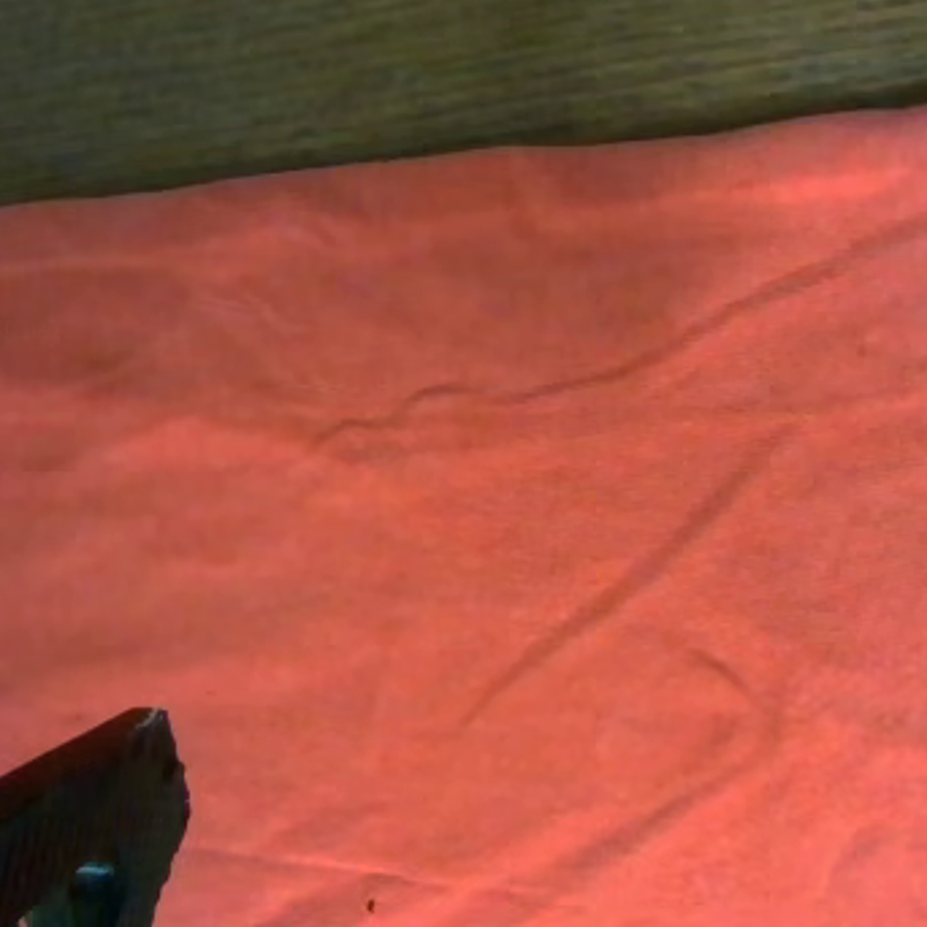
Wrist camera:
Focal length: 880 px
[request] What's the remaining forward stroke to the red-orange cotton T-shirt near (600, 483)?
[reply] Approximately 0.085 metres
